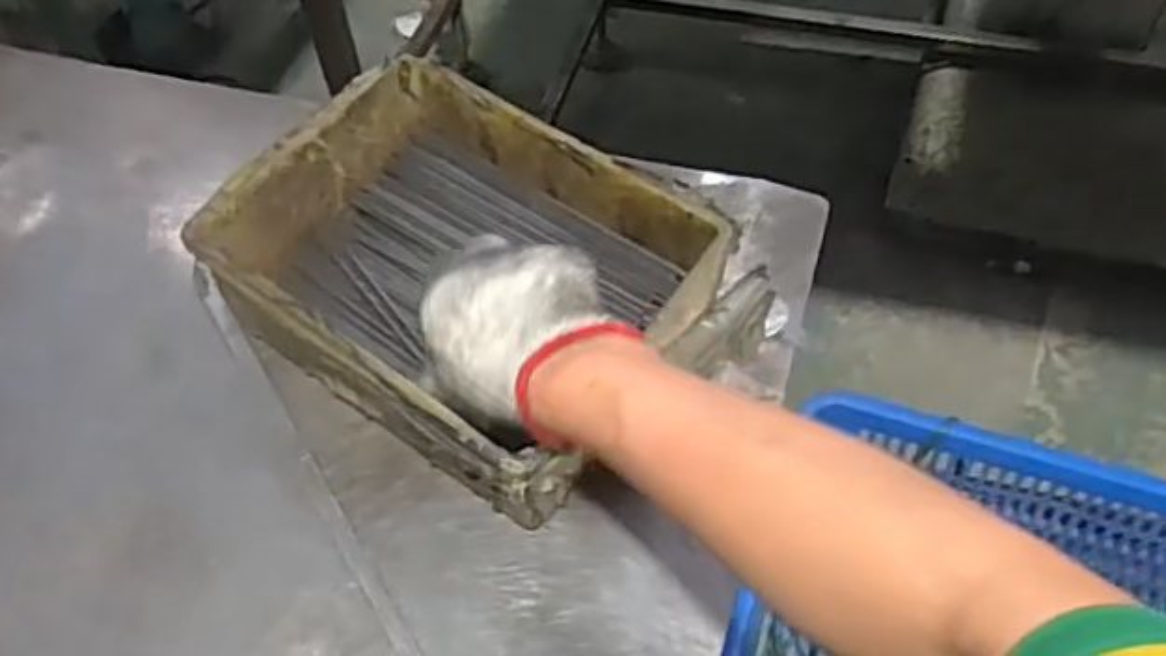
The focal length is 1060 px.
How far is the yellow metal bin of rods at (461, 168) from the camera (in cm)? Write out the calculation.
Edges: (352, 82), (744, 358)
Real size ≈ 25.4 cm
Apparent size = √((744 - 352)² + (358 - 82)²) = 479 px
Distance = focal length × real size / apparent size = 1060 × 25.4 / 479 = 56.2 cm
